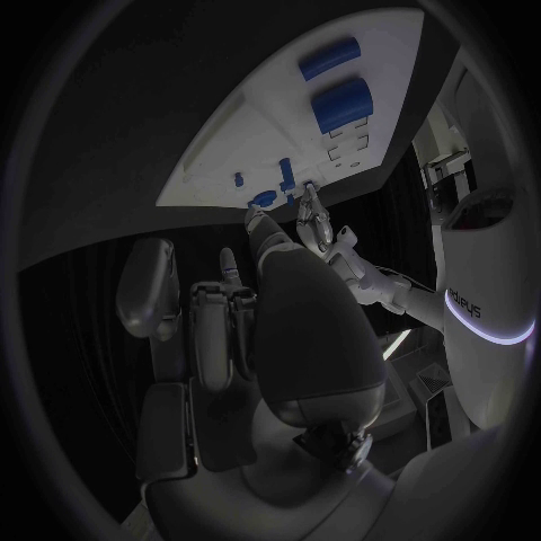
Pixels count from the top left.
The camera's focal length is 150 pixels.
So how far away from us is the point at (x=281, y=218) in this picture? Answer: Approximately 73.4 centimetres
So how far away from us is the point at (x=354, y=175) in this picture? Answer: Approximately 37.5 centimetres
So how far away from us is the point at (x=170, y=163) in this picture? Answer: Approximately 16.3 centimetres
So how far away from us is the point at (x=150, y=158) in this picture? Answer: Approximately 13.4 centimetres
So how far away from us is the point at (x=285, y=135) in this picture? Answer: Approximately 16.5 centimetres
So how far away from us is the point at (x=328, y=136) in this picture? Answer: Approximately 17.0 centimetres
